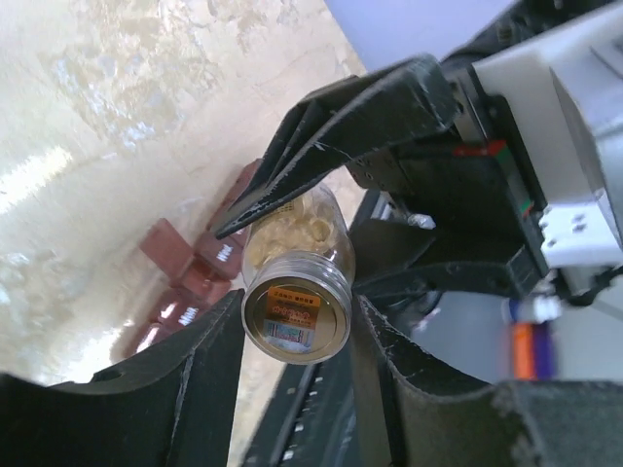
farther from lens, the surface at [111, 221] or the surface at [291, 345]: The surface at [111, 221].
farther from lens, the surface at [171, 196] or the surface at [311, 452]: The surface at [311, 452].
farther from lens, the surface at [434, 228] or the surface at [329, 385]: The surface at [329, 385].
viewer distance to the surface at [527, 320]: 28.7 inches.
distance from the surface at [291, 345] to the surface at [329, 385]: 10.5 inches.
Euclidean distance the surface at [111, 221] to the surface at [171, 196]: 2.0 inches.
